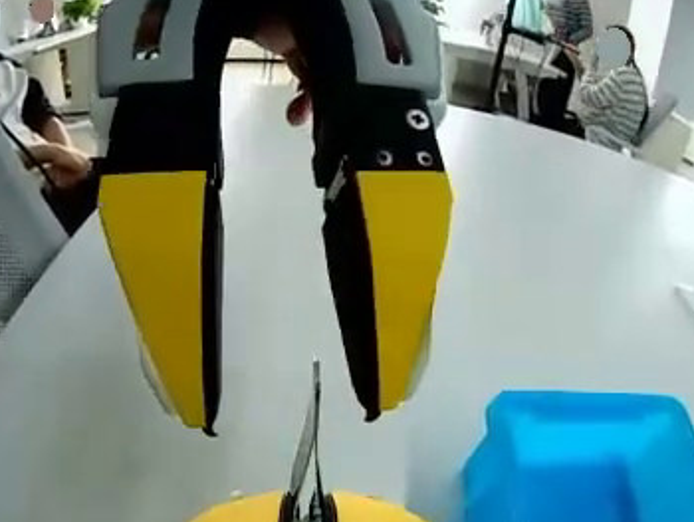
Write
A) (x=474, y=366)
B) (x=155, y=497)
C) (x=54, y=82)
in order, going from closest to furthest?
(x=155, y=497), (x=474, y=366), (x=54, y=82)

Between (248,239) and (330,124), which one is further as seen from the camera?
(248,239)

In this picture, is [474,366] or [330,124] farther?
[474,366]

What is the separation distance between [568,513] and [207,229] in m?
0.20

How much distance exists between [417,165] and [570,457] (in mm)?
178

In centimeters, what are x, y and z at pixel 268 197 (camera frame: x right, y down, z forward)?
(-6.7, -5.6, 35.7)

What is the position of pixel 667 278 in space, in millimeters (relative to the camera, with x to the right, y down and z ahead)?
(342, 7, 350)

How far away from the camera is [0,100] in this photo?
0.65 metres

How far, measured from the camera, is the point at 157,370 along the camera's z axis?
6.7 centimetres

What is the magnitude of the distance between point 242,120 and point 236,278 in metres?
0.33

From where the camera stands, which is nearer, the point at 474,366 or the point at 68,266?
the point at 474,366

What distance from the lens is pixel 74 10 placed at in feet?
8.13

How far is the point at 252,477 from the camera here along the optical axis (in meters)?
0.16

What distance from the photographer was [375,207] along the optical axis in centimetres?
8.3

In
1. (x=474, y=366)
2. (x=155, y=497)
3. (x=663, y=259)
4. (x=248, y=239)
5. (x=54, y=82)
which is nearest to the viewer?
(x=155, y=497)

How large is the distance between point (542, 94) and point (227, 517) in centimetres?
248.1

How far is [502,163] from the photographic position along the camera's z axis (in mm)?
501

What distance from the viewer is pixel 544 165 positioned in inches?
20.71

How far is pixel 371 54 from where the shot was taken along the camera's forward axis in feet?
0.29

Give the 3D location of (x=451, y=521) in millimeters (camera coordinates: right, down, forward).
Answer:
(49, 113, 156)

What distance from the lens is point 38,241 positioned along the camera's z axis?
261 mm

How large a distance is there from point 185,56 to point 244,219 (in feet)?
0.84

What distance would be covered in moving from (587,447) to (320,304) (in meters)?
0.18
